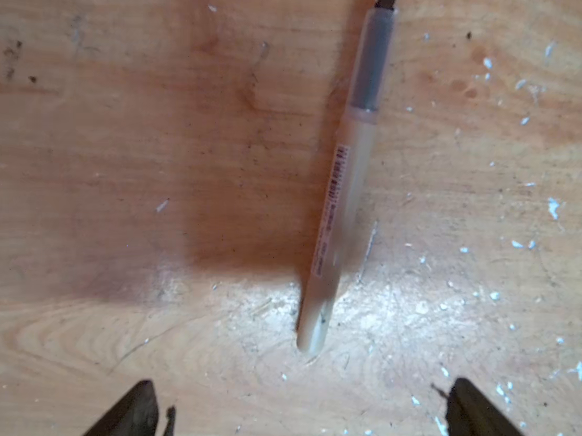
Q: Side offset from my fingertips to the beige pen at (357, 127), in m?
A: Right 0.019 metres.
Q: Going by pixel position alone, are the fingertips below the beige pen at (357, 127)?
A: Yes.
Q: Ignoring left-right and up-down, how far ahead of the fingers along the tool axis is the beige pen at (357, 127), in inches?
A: 1.8 inches.
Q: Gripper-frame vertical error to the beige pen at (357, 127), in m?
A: Up 0.057 metres.
